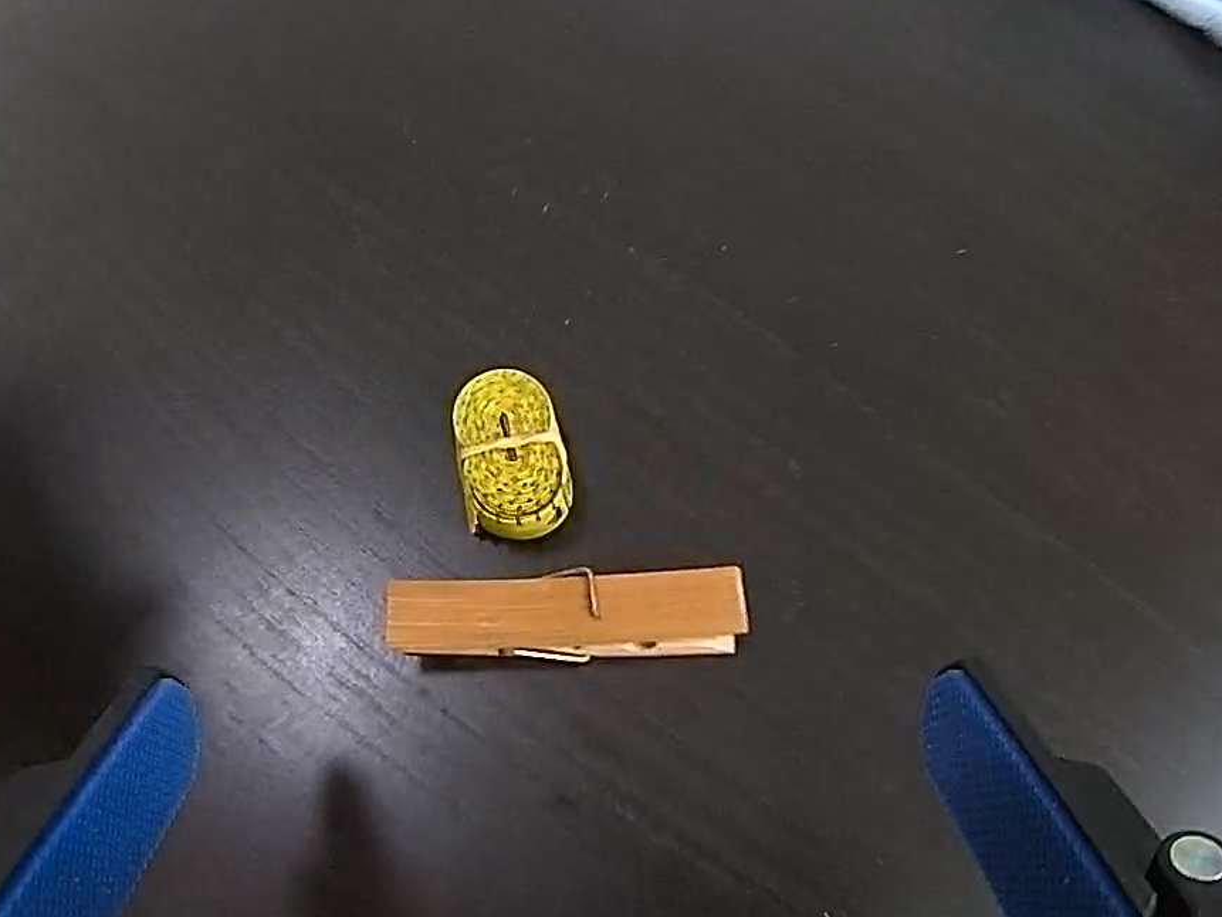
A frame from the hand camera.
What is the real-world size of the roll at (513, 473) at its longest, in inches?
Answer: Roughly 1.3 inches
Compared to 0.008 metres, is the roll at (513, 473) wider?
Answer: Yes
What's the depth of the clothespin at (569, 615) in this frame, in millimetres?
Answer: Roughly 144 millimetres
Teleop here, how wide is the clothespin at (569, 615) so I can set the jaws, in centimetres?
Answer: Roughly 1.5 centimetres
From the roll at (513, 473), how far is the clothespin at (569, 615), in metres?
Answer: Roughly 0.027 metres
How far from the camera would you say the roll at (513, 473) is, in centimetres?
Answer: Roughly 15.2 centimetres
